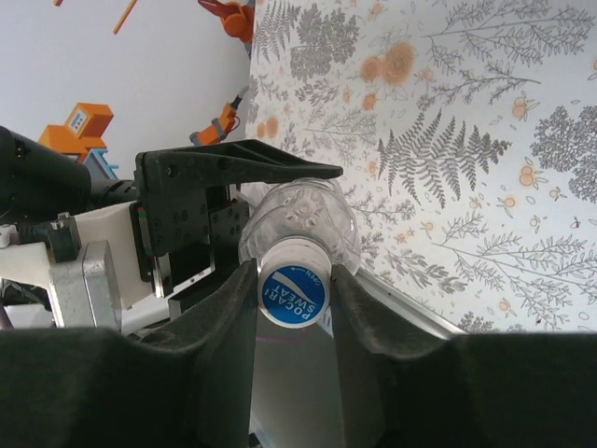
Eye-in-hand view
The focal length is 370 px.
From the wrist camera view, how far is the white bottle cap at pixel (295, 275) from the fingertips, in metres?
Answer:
That's about 0.009 m.
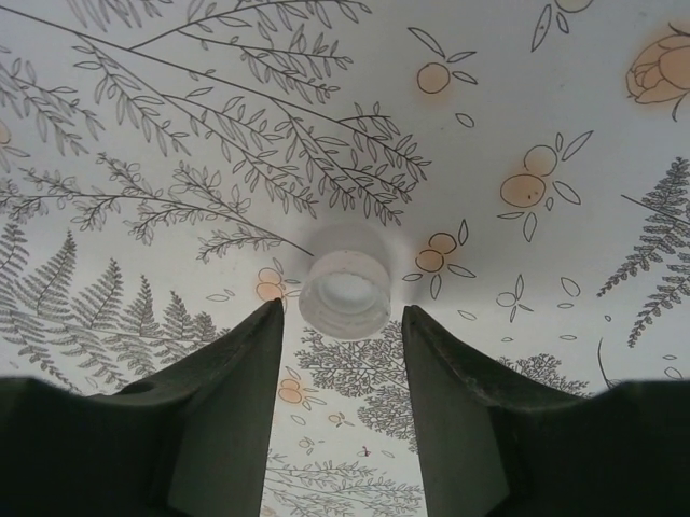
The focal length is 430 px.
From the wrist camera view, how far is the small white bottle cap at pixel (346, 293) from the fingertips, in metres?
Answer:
That's about 0.008 m.
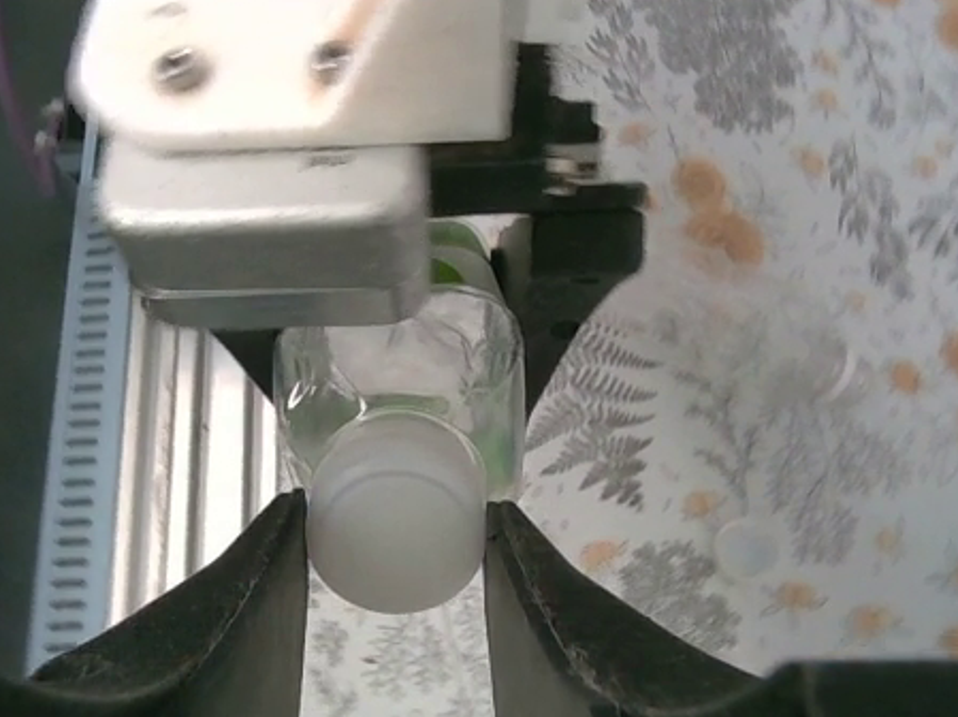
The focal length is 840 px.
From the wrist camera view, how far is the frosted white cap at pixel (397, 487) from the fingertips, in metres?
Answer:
That's about 0.010 m.
